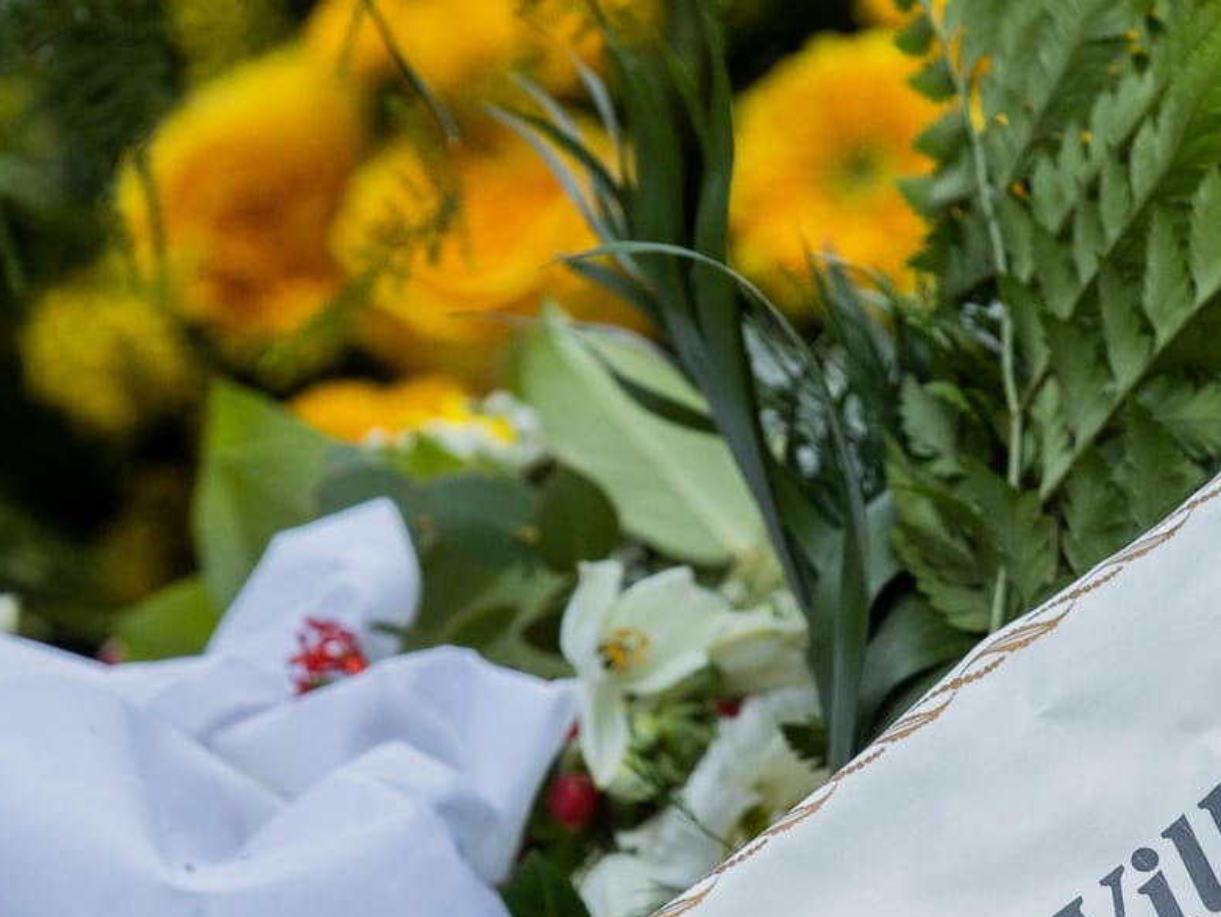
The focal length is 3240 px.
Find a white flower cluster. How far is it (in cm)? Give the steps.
Location: (670, 681)
Edge pixels: (664, 902), (697, 575)
Span in pixels = sqrt((697 - 664)^2 + (902 - 575)^2) = 329 px
True span ≈ 11.0 cm
Depth = focal length * true span / span in pixels = 3240 * 11.0 / 329 = 108.3 cm
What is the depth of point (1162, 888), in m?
0.829
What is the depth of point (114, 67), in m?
1.224
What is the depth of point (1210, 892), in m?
0.826
